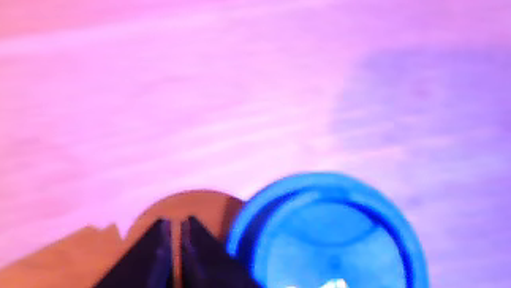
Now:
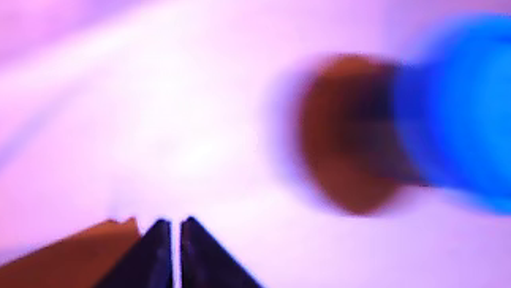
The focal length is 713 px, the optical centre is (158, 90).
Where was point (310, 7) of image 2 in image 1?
out of view
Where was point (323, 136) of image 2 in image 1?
out of view
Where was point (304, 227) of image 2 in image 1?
out of view
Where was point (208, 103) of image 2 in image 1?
out of view
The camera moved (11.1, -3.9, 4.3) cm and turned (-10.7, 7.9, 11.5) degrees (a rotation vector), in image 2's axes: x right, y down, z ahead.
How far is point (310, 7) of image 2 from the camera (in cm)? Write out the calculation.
Match in image 1: out of view, so can't triangulate
Depth by eye ~ 17.3 cm
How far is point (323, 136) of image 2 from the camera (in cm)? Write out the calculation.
Match in image 1: out of view, so can't triangulate
Depth by eye ~ 16.9 cm
